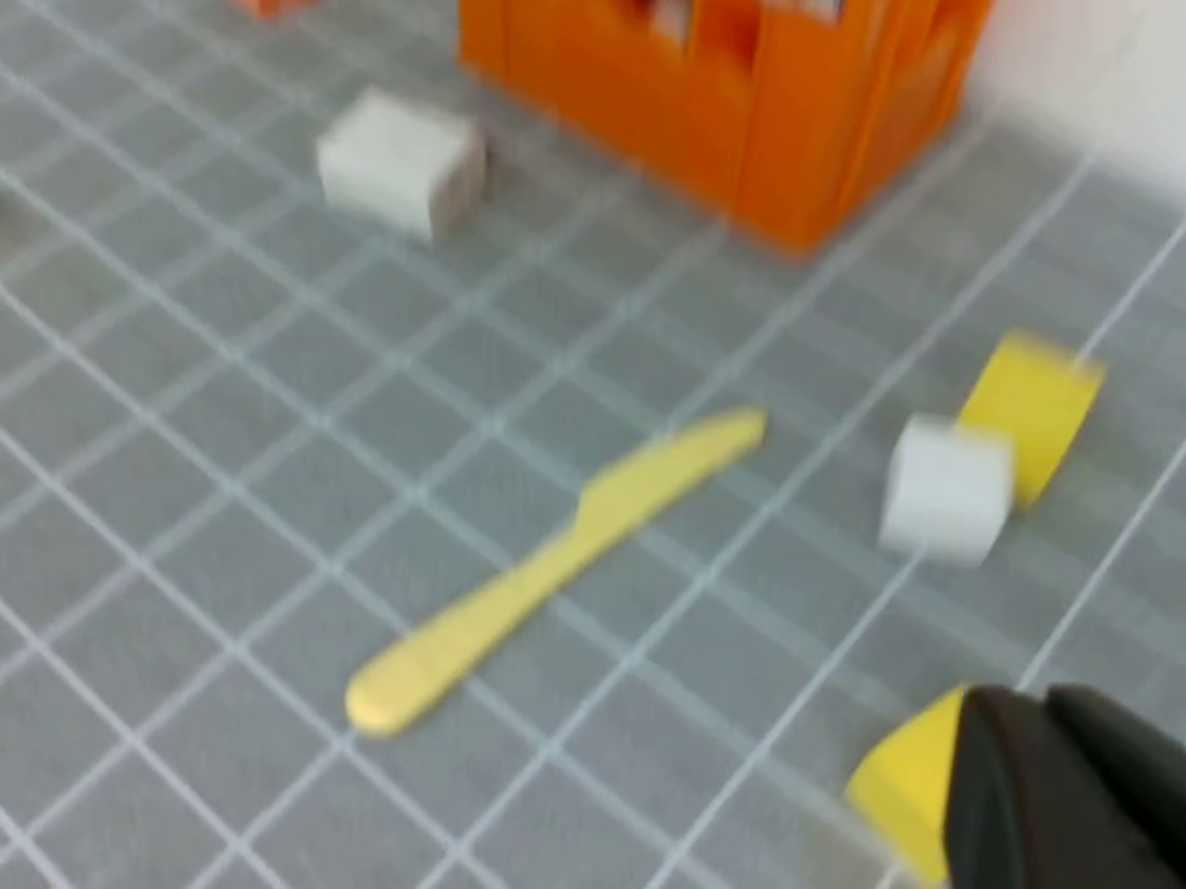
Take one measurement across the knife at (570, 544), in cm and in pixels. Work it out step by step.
Actual size ~ 17.8 cm
Opposite edges: (350, 722), (741, 407)
Apparent size = sqrt((741 - 350)**2 + (722 - 407)**2) = 502 px
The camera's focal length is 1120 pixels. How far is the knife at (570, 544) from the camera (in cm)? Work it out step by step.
Depth = focal length * actual size / apparent size = 1120 * 17.8 / 502 = 39.7 cm
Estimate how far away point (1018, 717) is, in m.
0.106
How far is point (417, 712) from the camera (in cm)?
34.0
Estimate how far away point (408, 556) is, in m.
0.376
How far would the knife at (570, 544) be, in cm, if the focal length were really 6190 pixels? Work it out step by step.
Depth = focal length * actual size / apparent size = 6190 * 17.8 / 502 = 219.5 cm
